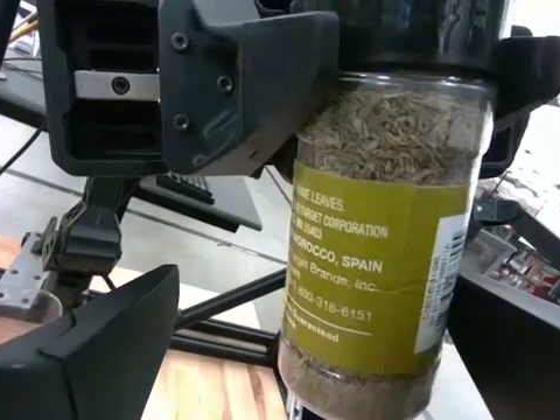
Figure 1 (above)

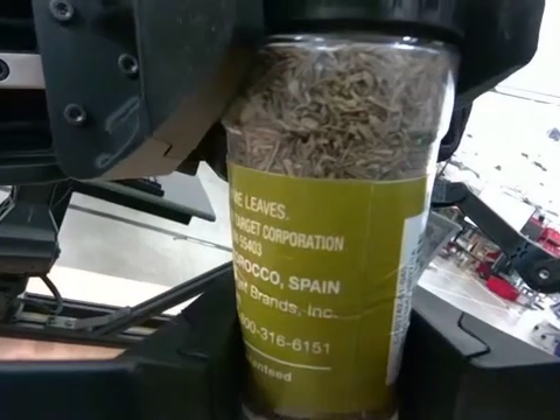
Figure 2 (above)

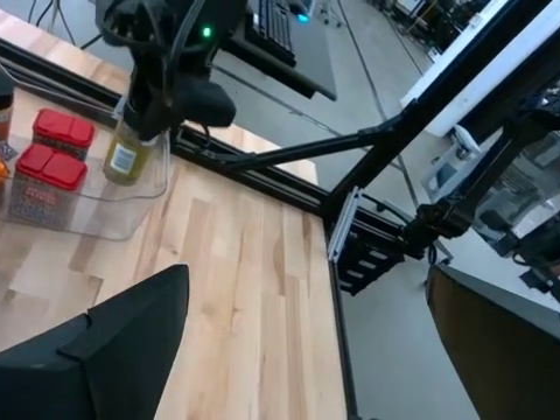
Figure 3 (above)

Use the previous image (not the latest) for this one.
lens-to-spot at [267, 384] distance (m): 0.073
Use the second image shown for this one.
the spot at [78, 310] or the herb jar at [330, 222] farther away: spot at [78, 310]
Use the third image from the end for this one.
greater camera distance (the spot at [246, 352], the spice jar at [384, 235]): spot at [246, 352]
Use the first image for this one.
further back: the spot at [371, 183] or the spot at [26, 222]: spot at [26, 222]
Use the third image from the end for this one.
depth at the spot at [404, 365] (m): 0.084
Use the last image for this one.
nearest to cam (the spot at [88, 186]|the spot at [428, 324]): spot at [88, 186]
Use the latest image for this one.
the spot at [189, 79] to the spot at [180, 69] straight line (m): 0.017
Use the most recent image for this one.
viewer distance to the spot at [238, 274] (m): 0.581
